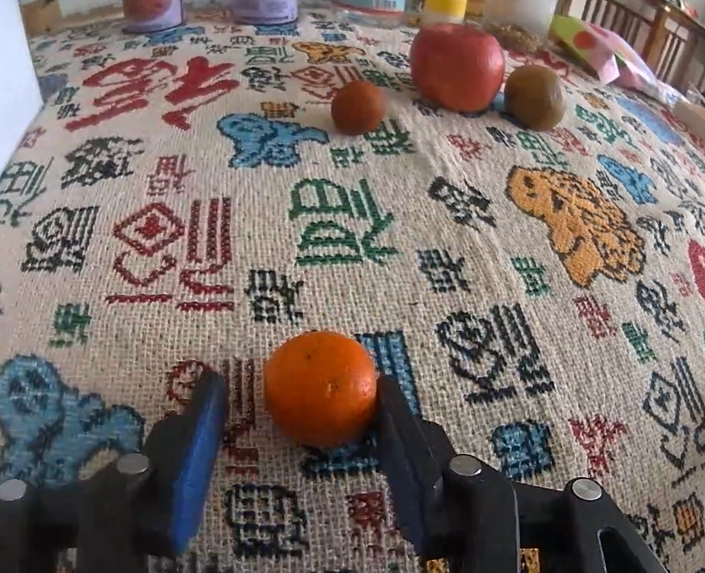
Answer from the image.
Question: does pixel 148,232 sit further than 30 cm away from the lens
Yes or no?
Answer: no

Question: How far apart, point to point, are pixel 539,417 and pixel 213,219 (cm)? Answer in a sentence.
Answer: The estimated distance from pixel 213,219 to pixel 539,417 is 15.0 cm.

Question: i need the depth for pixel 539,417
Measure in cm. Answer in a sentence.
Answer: In camera coordinates, pixel 539,417 has a depth of 13.2 cm.

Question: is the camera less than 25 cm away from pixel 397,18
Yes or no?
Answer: no

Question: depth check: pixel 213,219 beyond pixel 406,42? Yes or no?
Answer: no

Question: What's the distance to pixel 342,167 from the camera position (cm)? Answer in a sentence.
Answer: Pixel 342,167 lies at roughly 20.5 cm from the camera.

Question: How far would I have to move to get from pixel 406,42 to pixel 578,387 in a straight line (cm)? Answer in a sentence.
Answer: Pixel 406,42 and pixel 578,387 sit about 34.4 cm from each other.

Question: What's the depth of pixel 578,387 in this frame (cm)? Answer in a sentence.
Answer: The estimated depth of pixel 578,387 from the camera is 14.3 cm.

